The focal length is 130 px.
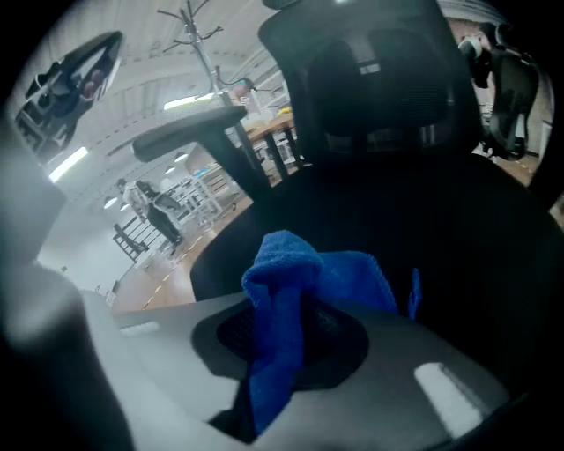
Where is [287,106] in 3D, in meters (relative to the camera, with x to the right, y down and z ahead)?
(0.084, -2.398, 2.183)

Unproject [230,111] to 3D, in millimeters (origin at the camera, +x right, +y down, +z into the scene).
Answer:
(-112, -238, 221)

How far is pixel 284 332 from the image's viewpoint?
78 mm

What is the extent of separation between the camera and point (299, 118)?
0.964 ft

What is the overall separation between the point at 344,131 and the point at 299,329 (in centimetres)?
39.0

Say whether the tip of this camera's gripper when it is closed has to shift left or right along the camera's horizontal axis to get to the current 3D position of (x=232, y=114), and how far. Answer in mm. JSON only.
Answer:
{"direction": "left", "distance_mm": 102}

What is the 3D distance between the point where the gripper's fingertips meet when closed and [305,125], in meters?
0.372

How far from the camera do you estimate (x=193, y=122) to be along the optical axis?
180mm

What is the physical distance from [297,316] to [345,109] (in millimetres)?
382

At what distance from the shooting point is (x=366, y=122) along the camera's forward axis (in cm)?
24.1

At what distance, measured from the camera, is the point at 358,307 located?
0.065 metres

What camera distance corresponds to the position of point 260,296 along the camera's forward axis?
0.081 meters

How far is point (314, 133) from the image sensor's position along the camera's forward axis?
1.004ft

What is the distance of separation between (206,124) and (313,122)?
24.8 centimetres

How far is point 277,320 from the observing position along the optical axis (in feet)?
0.265

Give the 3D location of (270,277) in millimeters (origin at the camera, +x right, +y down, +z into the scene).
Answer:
(-8, 36, 86)

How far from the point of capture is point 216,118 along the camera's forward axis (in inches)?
8.12

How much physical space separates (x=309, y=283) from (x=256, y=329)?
52mm

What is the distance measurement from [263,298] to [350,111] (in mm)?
380

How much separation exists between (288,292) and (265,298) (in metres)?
0.017
